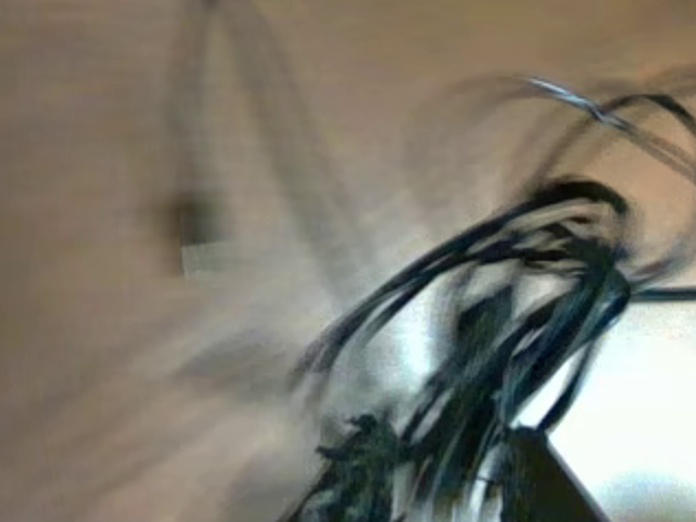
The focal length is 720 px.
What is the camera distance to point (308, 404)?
322mm

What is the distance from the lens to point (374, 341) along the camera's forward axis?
1.137 feet

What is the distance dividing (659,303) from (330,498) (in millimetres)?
466

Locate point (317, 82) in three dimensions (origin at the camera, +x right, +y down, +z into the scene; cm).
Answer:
(-1.4, -8.9, 35.6)

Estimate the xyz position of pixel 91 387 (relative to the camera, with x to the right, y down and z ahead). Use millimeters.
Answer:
(-90, 45, 277)

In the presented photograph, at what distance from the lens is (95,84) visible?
0.297m

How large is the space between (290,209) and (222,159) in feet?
0.124

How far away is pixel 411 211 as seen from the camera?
14.74 inches

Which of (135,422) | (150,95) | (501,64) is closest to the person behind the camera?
(135,422)

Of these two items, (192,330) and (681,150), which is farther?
(681,150)

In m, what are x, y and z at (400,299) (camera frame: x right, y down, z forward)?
(0.028, 0.019, 0.360)

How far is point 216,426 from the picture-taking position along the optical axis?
29.9cm

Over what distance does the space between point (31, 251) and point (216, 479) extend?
0.360 ft

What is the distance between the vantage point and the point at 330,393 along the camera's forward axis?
0.329m

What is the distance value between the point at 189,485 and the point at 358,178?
0.158 m

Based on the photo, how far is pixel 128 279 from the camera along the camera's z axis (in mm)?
291

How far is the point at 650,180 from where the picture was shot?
0.509 m

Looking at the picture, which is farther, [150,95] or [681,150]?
[681,150]

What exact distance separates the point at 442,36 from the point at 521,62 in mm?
68

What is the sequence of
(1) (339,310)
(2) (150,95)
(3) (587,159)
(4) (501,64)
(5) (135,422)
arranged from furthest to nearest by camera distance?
1. (3) (587,159)
2. (4) (501,64)
3. (1) (339,310)
4. (2) (150,95)
5. (5) (135,422)

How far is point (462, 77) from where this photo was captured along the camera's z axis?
0.415 metres

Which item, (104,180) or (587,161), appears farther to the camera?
(587,161)

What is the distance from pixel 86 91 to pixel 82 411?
12.2cm
